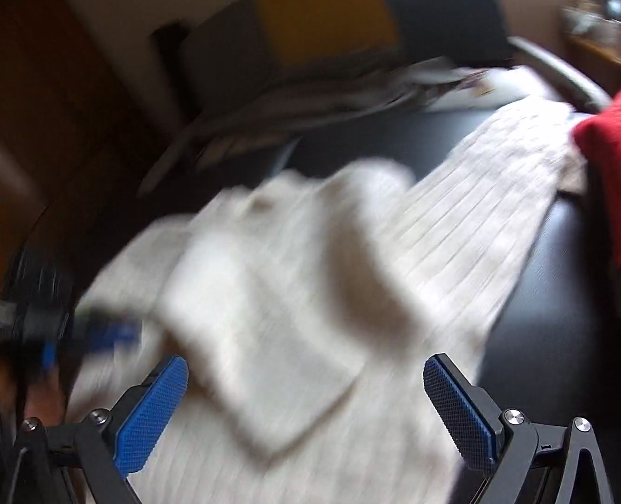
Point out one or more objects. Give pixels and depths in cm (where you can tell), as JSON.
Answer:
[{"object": "cream ribbed knit sweater", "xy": [287, 298], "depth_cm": 21.2}, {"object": "dark chair", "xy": [439, 1]}, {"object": "black table", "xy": [560, 270]}]

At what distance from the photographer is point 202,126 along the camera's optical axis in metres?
0.902

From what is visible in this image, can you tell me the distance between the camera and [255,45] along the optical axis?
0.769m

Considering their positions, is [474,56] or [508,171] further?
[474,56]

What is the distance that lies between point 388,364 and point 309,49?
912 millimetres

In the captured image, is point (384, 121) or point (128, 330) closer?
point (128, 330)

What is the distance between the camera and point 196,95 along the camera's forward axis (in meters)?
0.982

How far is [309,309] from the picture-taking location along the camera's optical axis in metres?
0.201

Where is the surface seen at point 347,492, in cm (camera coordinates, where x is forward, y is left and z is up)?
(11.6, -2.2, -13.3)

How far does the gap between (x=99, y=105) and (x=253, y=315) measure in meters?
1.448

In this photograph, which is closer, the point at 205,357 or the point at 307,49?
the point at 205,357

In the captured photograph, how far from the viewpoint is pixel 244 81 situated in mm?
866

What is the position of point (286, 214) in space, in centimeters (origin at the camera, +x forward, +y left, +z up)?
(28.0, 2.4, 3.7)

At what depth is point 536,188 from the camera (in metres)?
0.208

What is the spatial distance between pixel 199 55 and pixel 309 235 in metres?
1.036

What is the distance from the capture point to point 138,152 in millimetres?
1198

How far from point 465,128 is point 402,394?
0.316 meters

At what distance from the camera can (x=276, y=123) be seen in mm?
706
